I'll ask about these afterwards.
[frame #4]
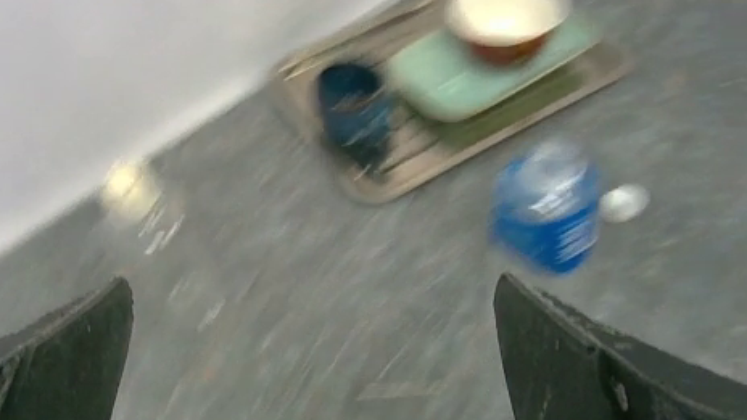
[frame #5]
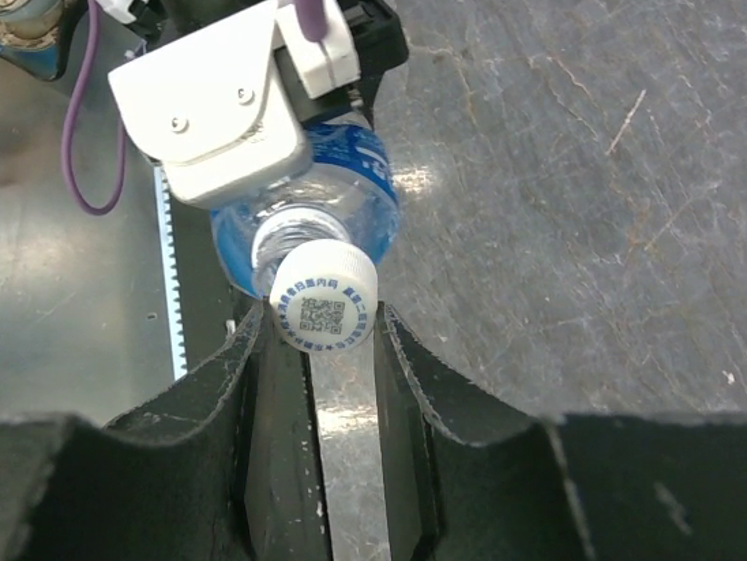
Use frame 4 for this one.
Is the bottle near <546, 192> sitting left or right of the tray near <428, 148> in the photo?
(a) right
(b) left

(a) right

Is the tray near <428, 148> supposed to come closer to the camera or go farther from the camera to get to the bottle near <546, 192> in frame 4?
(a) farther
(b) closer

(b) closer

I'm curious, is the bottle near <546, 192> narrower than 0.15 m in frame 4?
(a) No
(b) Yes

(b) Yes

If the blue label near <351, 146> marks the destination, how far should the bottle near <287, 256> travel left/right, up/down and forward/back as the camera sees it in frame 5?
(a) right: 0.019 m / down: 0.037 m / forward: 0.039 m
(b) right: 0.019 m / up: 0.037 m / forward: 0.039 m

(b) right: 0.019 m / up: 0.037 m / forward: 0.039 m

